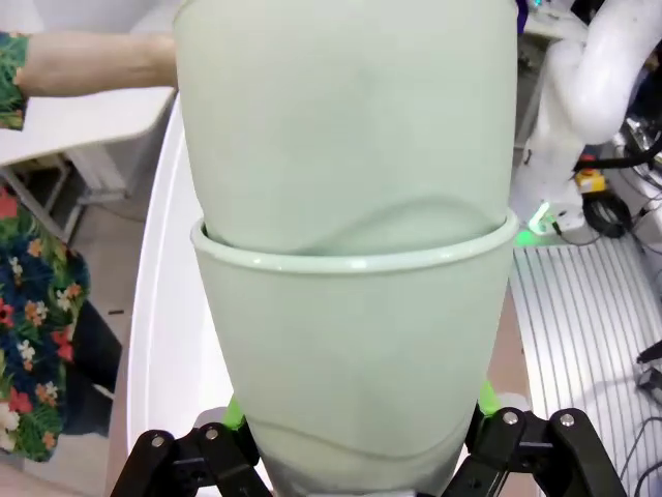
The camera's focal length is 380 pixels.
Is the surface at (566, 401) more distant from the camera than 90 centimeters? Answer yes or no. no
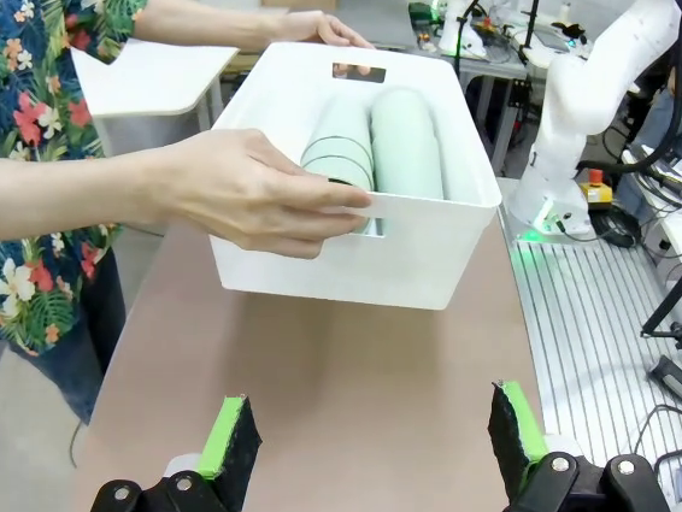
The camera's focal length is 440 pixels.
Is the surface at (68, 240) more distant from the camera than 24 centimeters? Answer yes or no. yes
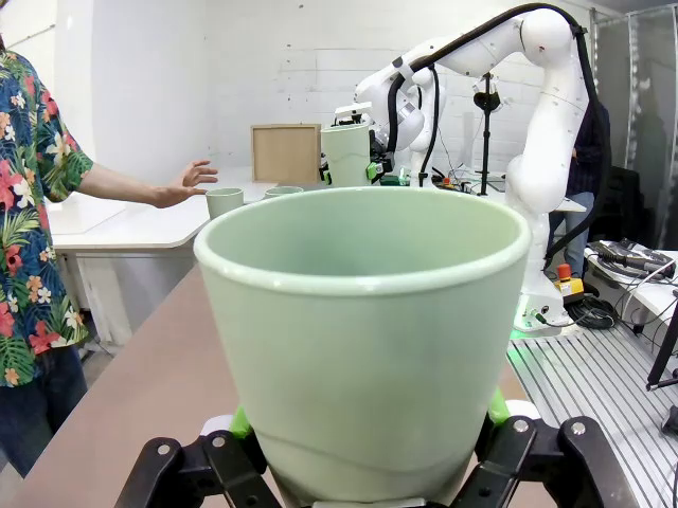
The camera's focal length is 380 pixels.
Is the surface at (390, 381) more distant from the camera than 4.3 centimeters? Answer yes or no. yes
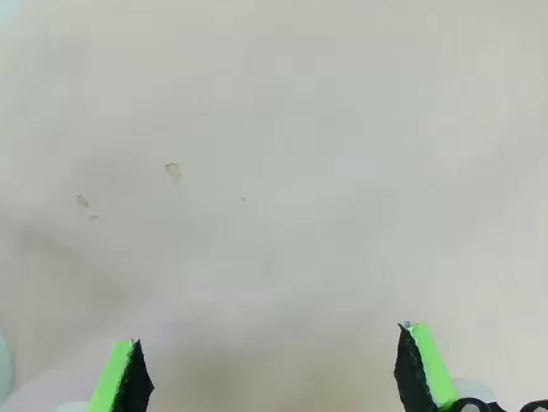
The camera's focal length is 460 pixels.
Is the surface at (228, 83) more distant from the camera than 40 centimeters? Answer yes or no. no
